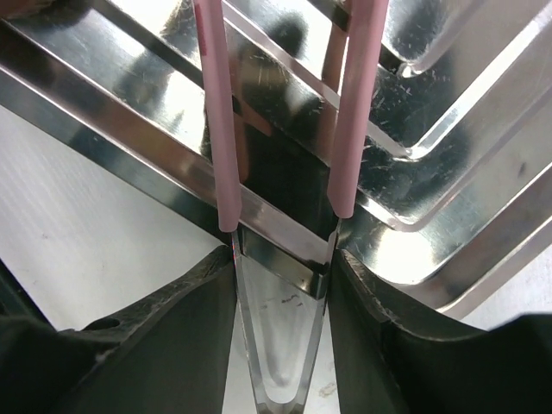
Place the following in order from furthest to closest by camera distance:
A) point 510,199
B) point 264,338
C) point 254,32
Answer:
point 264,338
point 510,199
point 254,32

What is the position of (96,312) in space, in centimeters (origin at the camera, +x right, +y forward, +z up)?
(-8.1, 17.1, -4.8)

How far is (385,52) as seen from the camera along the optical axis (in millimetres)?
126

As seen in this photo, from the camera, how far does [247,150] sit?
0.460 ft

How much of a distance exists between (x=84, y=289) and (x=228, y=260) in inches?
3.24

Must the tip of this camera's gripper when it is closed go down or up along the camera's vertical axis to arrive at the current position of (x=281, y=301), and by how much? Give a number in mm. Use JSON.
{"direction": "down", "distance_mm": 25}

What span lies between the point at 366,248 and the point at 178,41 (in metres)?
0.107

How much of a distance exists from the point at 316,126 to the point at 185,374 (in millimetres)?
96

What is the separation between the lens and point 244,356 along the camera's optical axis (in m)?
0.182

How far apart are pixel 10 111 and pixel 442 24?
0.153 meters

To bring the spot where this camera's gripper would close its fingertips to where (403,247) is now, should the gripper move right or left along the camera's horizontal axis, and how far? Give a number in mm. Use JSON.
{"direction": "right", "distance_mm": 52}

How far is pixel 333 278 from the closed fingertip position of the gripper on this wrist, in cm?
3.6

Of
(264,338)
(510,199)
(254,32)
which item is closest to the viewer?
(254,32)

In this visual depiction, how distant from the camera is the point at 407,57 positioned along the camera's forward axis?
0.127 m

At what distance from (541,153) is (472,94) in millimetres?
39

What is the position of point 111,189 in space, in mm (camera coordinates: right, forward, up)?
(-64, 147, 7)

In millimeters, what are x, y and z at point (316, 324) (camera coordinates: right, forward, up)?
(19, 174, -55)

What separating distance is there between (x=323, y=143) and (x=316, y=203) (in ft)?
0.080

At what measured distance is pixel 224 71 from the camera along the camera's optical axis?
4.87 inches

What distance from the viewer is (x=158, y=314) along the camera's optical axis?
0.078 meters

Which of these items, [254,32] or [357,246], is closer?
[254,32]

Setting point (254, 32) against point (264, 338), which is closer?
point (254, 32)

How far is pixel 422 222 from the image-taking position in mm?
153

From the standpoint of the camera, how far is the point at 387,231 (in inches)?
6.09

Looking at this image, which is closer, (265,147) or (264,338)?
(265,147)

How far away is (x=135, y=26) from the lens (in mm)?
122

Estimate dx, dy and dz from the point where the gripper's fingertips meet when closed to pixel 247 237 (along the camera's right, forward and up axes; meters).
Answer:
(-0.014, 0.004, 0.006)
